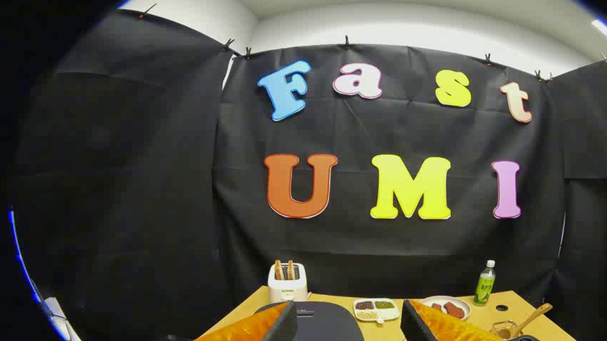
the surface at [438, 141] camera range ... 0.853 meters
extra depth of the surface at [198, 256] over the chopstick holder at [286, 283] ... 0.257 meters
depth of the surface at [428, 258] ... 0.751 meters
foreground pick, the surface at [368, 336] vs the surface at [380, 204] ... the surface at [368, 336]
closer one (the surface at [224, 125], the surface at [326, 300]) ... the surface at [326, 300]
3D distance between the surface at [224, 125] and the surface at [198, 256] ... 0.698 meters
